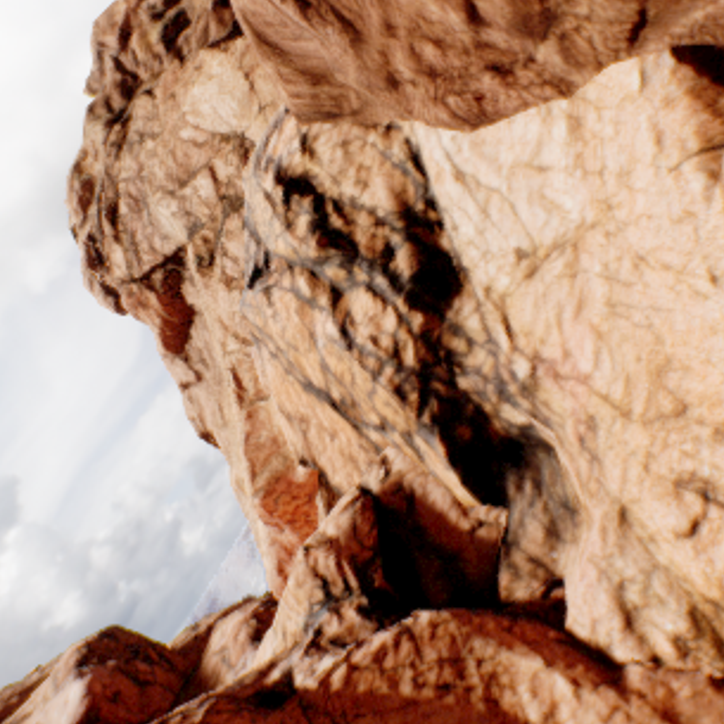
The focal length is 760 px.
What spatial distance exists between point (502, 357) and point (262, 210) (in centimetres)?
668

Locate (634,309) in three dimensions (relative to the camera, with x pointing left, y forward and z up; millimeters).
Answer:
(-3358, 9659, 709)

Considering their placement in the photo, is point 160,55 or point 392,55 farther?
point 160,55

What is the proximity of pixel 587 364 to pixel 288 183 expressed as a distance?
7.63 metres

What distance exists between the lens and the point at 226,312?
28037mm

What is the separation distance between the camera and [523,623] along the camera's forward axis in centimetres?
1075

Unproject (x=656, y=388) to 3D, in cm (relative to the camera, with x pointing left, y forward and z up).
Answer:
(-345, 935, -24)

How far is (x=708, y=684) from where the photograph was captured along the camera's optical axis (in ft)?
28.4

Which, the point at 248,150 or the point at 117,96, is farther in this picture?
the point at 117,96

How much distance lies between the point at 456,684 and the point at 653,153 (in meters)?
6.99

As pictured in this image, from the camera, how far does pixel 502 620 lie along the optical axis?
10.8 metres

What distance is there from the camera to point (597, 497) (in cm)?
1047

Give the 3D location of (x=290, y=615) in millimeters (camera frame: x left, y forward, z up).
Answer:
(1283, 13690, -4273)

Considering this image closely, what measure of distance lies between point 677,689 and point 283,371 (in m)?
10.6

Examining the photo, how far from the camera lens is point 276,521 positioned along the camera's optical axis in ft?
94.4

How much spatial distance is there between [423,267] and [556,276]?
292 centimetres

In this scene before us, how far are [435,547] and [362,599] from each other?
150 cm

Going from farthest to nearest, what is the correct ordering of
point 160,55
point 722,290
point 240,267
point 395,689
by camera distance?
point 160,55, point 240,267, point 395,689, point 722,290

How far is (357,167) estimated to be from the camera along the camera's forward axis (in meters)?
14.3

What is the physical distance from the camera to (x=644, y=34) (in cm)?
876

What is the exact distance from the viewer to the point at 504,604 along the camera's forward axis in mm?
11980

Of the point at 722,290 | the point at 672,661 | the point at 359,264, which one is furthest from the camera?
the point at 359,264

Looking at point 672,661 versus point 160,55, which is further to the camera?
point 160,55
